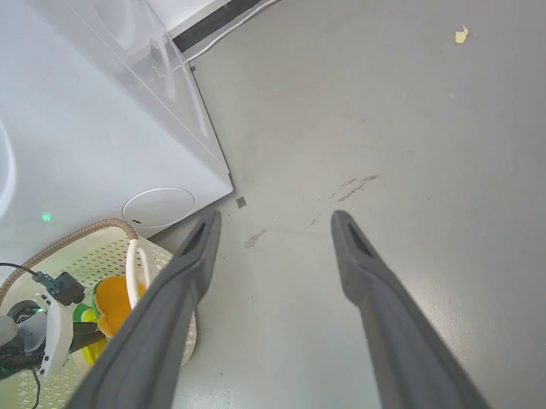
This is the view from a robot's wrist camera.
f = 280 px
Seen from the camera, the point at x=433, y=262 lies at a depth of 387 millimeters.
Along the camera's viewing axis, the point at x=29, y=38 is 211 millimeters out.
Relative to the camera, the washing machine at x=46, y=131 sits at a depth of 279 millimeters.
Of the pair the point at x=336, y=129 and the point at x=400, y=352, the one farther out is the point at x=336, y=129.
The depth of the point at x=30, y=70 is 229 millimeters.
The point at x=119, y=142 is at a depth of 326 millimeters.
